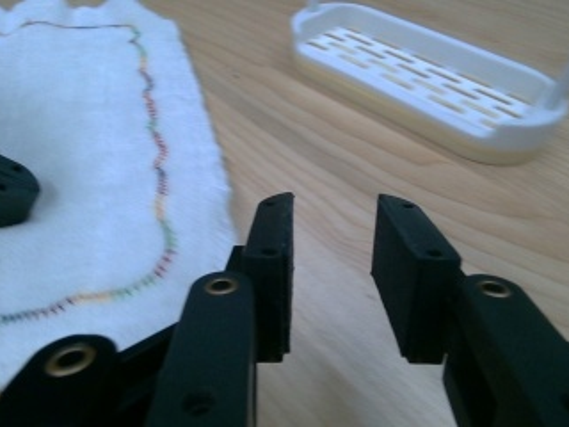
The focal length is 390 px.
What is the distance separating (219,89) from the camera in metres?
0.238

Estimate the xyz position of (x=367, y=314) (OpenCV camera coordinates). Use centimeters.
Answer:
(3.1, 3.7, 14.1)

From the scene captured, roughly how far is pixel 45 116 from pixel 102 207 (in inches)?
3.09

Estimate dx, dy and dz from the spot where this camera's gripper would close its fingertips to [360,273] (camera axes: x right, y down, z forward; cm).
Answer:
(1.6, 1.7, 4.1)

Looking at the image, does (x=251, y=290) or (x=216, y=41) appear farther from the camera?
(x=216, y=41)

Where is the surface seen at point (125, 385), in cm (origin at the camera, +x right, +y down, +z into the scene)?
(-2.5, 2.7, 6.1)

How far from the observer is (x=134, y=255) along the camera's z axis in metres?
0.155

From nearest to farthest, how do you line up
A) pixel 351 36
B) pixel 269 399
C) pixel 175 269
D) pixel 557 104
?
1. pixel 269 399
2. pixel 175 269
3. pixel 557 104
4. pixel 351 36

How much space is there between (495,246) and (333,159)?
8.5 centimetres

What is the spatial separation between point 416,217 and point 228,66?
20.5cm

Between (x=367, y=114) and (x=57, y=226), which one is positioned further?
(x=367, y=114)

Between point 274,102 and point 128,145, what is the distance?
8.4 centimetres

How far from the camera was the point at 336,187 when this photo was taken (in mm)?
183

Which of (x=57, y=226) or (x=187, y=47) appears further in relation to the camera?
(x=187, y=47)

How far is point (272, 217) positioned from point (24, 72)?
227 millimetres

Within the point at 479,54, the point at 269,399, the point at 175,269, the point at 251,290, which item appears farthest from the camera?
the point at 479,54

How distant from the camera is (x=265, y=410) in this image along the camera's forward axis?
0.121 metres

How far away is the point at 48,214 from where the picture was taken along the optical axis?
0.166m

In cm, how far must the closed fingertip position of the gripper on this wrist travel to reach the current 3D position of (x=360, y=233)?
5.6

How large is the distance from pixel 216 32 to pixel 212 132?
11.8cm

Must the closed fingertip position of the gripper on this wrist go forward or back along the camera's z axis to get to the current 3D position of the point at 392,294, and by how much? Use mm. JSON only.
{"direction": "back", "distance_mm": 26}

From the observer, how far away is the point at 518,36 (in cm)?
28.9

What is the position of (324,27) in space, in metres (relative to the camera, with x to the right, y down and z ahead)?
(0.027, -0.124, 0.256)

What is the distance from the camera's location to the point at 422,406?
12.1 cm

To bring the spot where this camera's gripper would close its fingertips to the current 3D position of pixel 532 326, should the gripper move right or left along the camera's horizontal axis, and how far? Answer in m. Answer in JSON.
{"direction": "right", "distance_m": 0.024}

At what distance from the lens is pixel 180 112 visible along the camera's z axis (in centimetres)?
22.1

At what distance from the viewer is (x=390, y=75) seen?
225 mm
